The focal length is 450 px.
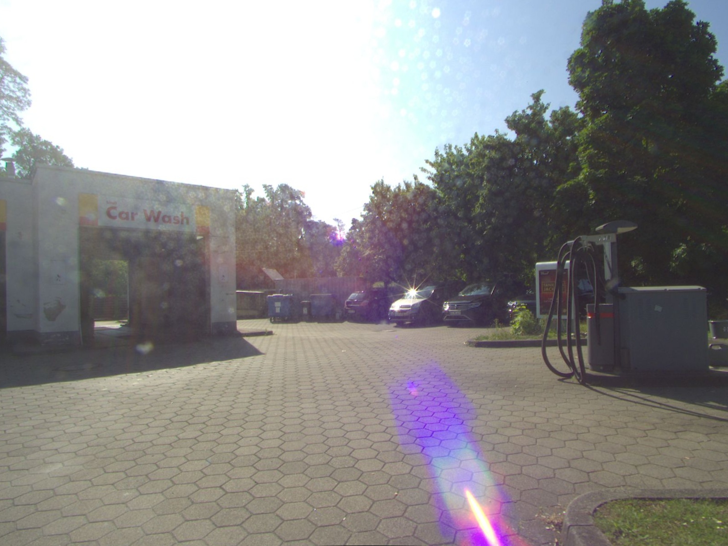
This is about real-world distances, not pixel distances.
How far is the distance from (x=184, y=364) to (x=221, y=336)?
471 centimetres

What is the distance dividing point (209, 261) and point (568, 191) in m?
12.0

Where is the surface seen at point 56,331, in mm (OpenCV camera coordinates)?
(-7882, 1449, 11499)

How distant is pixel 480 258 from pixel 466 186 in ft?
11.2

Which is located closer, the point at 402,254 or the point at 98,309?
the point at 402,254

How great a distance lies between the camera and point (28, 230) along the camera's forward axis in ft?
42.4

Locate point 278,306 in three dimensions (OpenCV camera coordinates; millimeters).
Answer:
(-4391, 1682, 22915)

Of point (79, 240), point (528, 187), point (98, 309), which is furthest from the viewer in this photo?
point (98, 309)

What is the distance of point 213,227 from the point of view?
46.6 feet

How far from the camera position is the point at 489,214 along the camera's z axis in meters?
19.2

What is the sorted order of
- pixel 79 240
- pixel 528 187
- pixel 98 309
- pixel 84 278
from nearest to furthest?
pixel 79 240, pixel 84 278, pixel 528 187, pixel 98 309

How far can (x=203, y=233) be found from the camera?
46.1 ft

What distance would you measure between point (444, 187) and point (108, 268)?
50816mm

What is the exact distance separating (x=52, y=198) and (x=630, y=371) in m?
13.3

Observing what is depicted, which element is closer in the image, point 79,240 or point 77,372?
point 77,372

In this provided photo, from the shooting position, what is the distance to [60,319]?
1158cm

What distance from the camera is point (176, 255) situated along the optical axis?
51.3 ft

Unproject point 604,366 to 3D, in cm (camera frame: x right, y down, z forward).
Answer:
(329, 123, 607)

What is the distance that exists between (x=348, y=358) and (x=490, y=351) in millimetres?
3051

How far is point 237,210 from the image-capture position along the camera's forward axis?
1477 centimetres

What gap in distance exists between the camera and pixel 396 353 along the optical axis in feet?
30.6

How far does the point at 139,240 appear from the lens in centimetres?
1417

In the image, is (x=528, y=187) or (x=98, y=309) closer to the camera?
(x=528, y=187)
